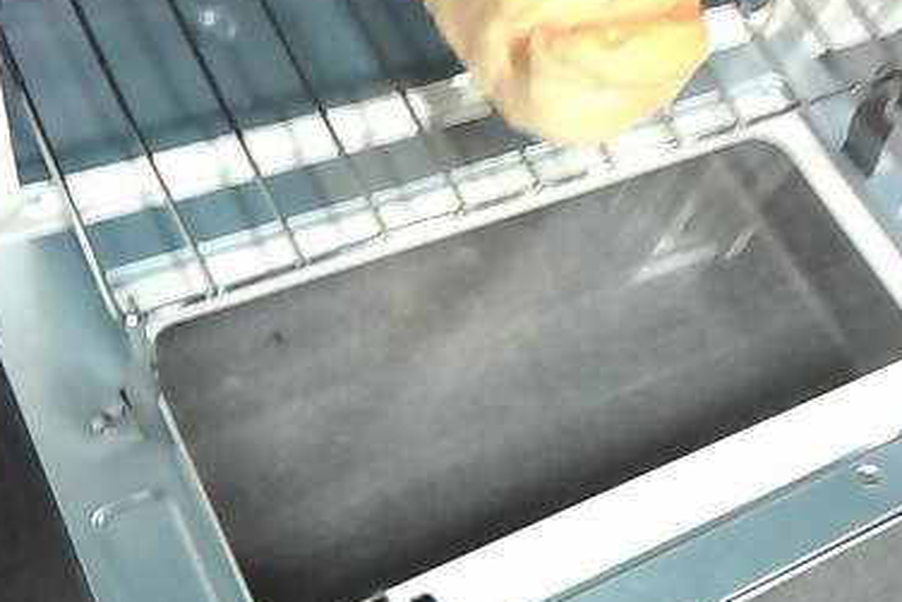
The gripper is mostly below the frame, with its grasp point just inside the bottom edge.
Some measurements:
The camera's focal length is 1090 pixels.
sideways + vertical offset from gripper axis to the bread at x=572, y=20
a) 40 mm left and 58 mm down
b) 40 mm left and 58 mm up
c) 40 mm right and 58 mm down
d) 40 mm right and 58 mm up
d
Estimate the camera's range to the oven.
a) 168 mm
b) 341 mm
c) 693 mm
b
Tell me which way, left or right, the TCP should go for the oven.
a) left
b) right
a
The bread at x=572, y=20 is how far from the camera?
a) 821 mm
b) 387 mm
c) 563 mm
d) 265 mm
d
